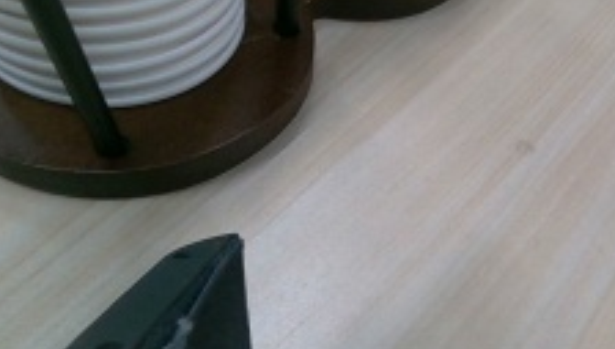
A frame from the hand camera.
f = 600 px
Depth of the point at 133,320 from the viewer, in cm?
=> 7.3 cm.
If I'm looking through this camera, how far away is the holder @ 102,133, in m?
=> 0.153 m.
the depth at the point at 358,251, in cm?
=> 15.6 cm.
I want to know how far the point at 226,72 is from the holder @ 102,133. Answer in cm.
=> 4.1 cm.
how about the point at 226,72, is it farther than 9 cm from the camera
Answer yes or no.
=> Yes.
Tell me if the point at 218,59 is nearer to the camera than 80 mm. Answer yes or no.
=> No.
